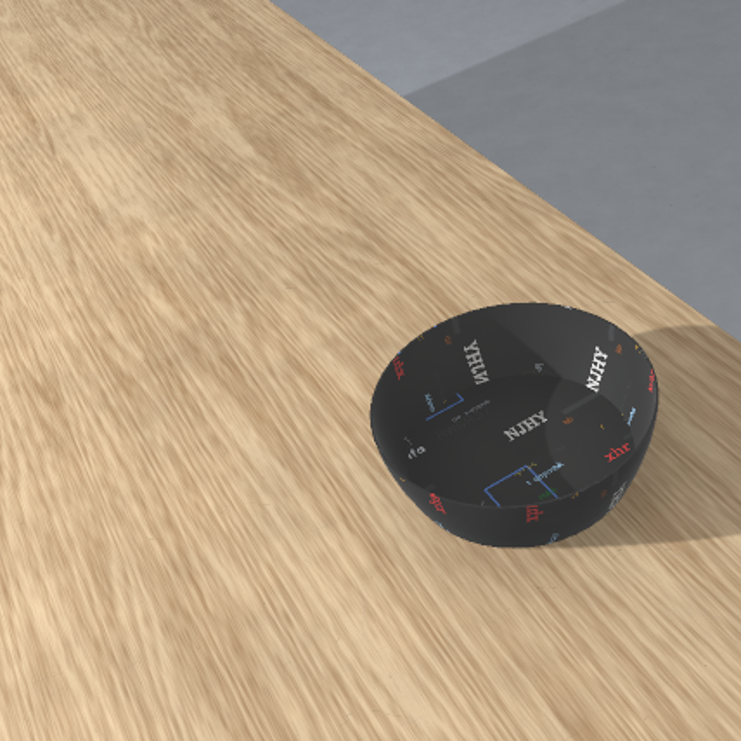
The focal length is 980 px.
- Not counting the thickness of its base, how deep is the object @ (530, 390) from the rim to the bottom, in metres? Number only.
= 0.045
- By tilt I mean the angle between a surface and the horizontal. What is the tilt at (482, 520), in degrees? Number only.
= 80
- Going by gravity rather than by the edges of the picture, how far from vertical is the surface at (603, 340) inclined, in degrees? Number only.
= 10
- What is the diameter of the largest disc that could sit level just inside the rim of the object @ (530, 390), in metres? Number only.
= 0.146
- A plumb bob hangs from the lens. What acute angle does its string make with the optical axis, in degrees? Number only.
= 49
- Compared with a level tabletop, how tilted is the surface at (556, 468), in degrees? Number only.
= 0
